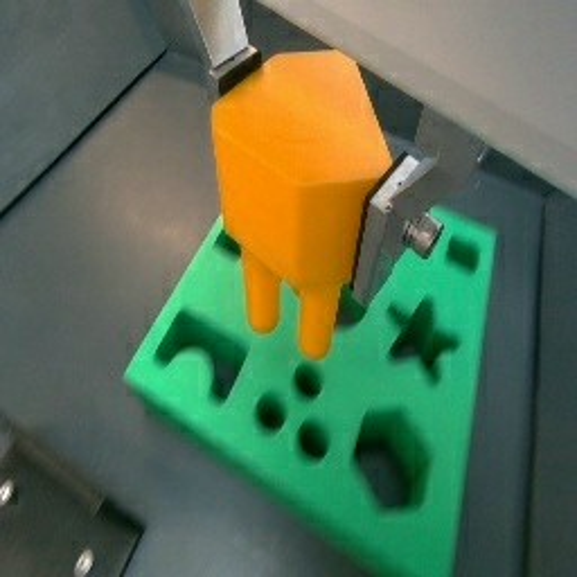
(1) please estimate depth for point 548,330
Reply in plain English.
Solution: Somewhere near 12.3 inches.
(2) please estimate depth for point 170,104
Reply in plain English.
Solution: Somewhere near 18.6 inches.
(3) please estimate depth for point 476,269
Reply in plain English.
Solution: Somewhere near 11.7 inches.
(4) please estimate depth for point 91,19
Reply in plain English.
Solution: Somewhere near 18.0 inches.
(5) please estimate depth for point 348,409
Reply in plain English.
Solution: Somewhere near 9.5 inches.
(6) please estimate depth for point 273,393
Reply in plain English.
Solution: Somewhere near 9.7 inches.
